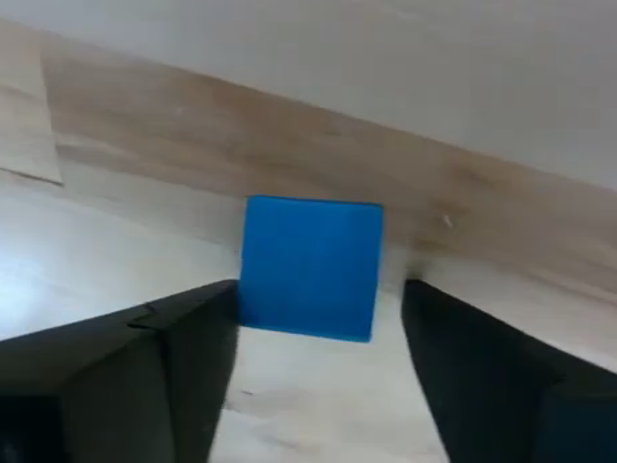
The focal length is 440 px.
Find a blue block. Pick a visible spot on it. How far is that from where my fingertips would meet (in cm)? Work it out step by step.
Where the fingertips would meet: pixel (321, 301), depth ≈ 11.0 cm
Blue block: pixel (308, 283), depth ≈ 9.6 cm
Ahead = object depth − fingertip depth = 9.6 − 11.0 = -1.4 cm
Right of the fingertips ≈ -0.4 cm
Down from the fingertips ≈ -0.6 cm
Total distance = √(ahead² + right² + down²) = √((-1.4)² + (-0.4)² + (-0.6)²) = 1.6 cm
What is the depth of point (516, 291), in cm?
10.0
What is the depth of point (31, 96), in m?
0.092
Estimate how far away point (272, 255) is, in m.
0.096
